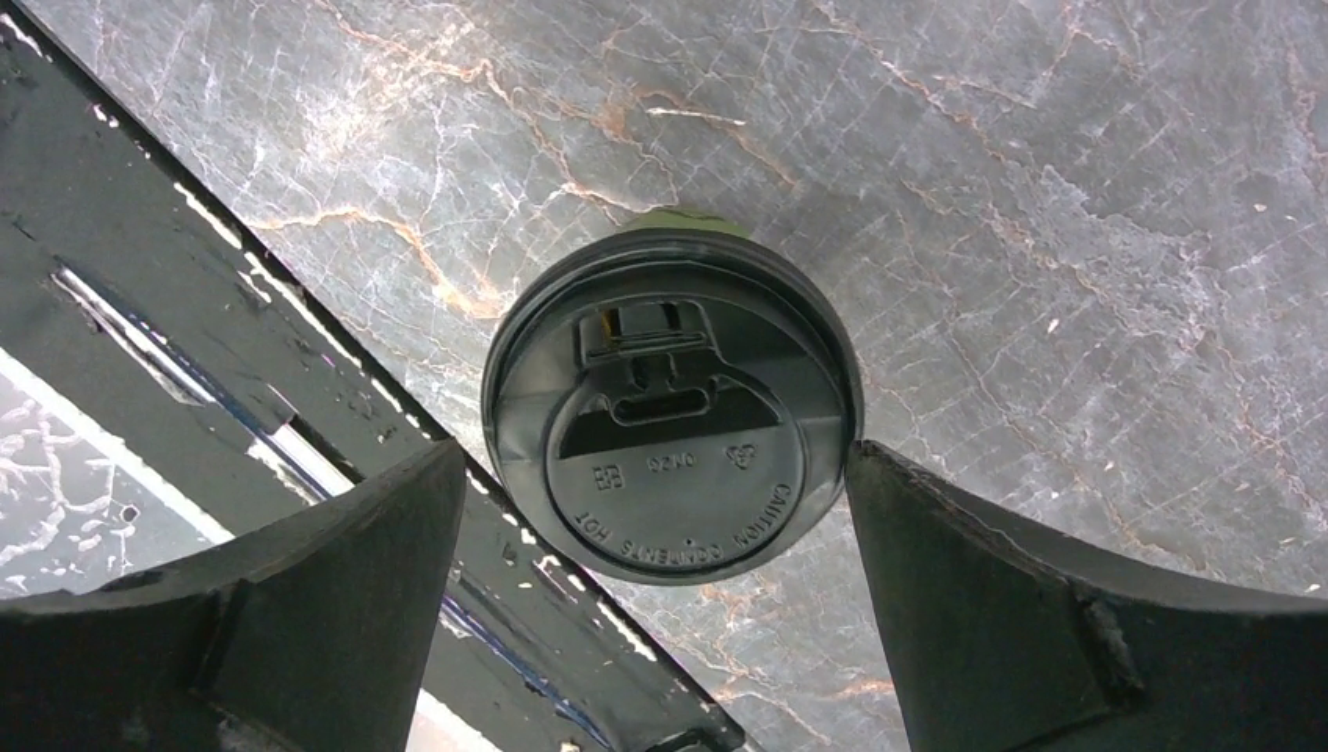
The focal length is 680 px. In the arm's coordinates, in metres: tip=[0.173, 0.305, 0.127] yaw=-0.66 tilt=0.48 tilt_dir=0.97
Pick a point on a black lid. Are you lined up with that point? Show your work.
Black lid: pixel (675, 387)
Where the gripper would land: (654, 447)
Gap right in the image ≈ 0.005 m
Gap up in the image ≈ 0.015 m
Image right, in the arm's axes = (cos(yaw), sin(yaw)) = (cos(-0.66), sin(-0.66)) = (0.790, -0.613)
Image up, in the arm's axes = (-sin(yaw), cos(yaw)) = (0.613, 0.790)
Move = gap right * image right + gap up * image up = 0.005 * (0.790, -0.613) + 0.015 * (0.613, 0.790) = (0.013, 0.009) m
New position = tip + move = (0.173, 0.305) + (0.013, 0.009) = (0.186, 0.314) m
Distance to move = sqrt(0.013^2 + 0.009^2) = 0.016 m
Lined up (within 0.02 m)? 0.016 < 0.02, so yes
